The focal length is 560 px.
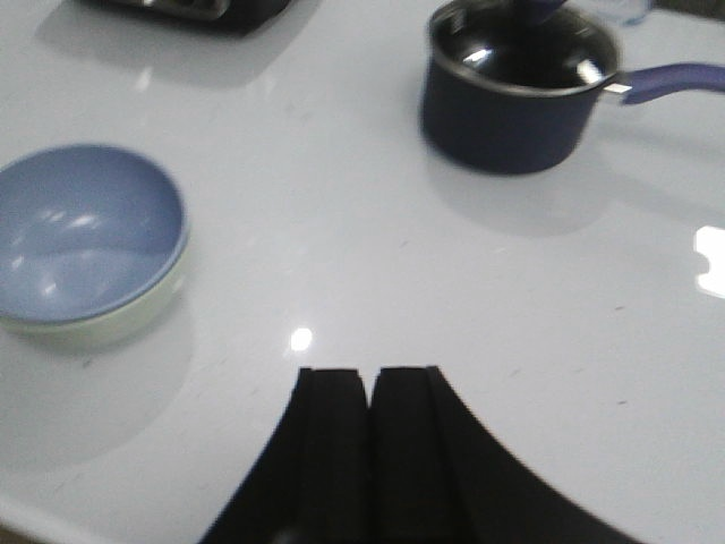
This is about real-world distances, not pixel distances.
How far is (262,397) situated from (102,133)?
0.330 meters

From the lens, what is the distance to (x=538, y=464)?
34.3 cm

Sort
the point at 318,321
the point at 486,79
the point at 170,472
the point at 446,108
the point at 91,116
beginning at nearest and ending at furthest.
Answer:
the point at 170,472 → the point at 318,321 → the point at 486,79 → the point at 446,108 → the point at 91,116

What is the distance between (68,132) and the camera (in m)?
0.538

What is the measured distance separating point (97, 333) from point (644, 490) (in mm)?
341

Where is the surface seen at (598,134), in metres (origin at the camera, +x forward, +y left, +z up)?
(0.576, -0.246, 0.128)

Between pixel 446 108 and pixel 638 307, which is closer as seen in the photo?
pixel 638 307

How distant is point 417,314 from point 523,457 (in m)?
0.120

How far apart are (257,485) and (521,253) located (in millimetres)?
411

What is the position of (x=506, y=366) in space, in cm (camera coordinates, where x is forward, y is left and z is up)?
(38.8, -10.3, -7.5)

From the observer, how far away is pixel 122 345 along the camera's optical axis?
1.258 feet

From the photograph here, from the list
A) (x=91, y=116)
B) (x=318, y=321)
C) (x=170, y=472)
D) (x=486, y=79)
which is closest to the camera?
(x=170, y=472)

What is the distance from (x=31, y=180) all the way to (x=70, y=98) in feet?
0.763

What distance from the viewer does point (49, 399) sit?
355 millimetres

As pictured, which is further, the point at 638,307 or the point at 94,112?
the point at 94,112

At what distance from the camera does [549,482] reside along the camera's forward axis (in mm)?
336

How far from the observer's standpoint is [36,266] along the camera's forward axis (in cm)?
39.4

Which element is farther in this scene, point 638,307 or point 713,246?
point 713,246

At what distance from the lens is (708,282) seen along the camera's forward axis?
45.0 centimetres

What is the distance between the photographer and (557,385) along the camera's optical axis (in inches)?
14.94

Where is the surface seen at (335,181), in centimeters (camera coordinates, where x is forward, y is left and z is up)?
(50.9, 2.1, 7.0)

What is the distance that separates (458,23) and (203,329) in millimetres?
354

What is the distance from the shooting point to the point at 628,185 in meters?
0.526
